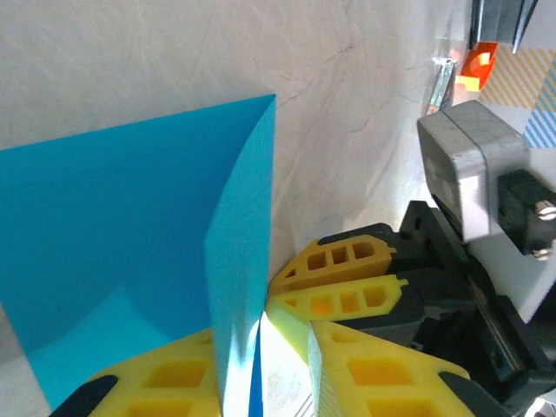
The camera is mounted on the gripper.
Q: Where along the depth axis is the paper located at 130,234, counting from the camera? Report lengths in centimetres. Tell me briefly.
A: 9.5 centimeters or so.
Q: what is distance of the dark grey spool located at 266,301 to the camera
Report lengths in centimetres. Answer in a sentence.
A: I can't tell, because I don't see any dark grey spool.
